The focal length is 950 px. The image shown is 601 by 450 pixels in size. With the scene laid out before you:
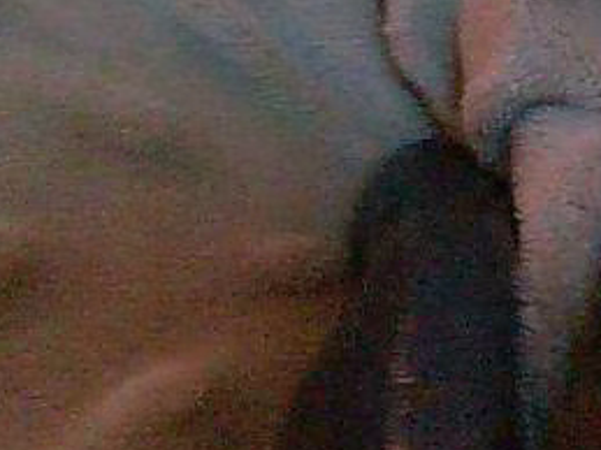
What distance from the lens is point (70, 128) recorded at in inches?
3.49

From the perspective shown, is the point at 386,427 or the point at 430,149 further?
the point at 430,149

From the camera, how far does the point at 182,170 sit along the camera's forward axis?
0.092m

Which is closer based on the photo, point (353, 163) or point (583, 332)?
point (583, 332)

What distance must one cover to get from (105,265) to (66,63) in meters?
0.019

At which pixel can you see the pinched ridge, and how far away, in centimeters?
[546, 149], 7.9 centimeters

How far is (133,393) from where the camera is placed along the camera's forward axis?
0.082 metres

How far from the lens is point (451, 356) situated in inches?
2.52

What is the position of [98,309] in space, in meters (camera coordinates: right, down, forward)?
(-0.017, 0.007, 0.085)

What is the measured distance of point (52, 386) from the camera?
82 mm

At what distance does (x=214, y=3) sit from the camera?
9.6cm

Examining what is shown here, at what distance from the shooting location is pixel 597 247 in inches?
2.99

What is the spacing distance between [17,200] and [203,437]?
25 mm

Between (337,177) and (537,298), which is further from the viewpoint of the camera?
(337,177)

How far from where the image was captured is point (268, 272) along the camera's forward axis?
9.2cm

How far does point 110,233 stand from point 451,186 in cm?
3.1

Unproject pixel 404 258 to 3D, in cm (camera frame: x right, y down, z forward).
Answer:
(0.8, 0.3, 7.1)

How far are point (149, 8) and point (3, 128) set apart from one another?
0.018 metres
